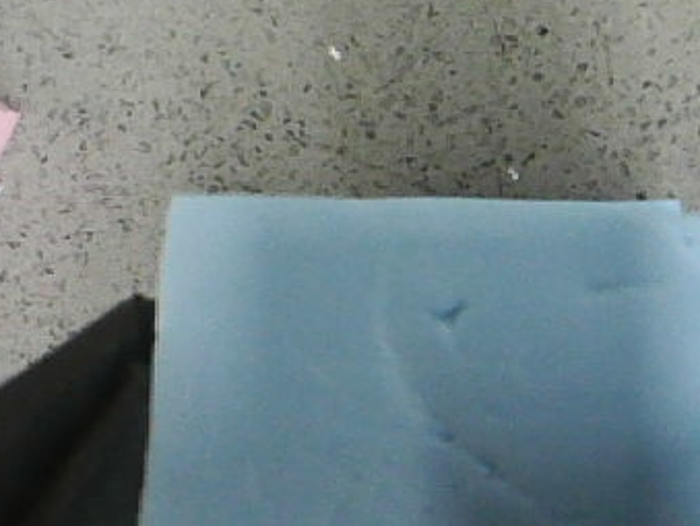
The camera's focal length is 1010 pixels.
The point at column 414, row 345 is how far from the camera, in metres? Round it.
0.09 m or so.

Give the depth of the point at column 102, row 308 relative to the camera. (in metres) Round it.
Somewhere near 0.25 m.

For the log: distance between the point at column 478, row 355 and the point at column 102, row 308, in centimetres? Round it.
It comes to 17 cm.

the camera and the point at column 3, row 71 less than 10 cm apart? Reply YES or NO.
NO.

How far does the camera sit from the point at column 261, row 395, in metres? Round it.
Estimated at 0.09 m.

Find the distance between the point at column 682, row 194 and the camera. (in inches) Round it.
That's 8 in.

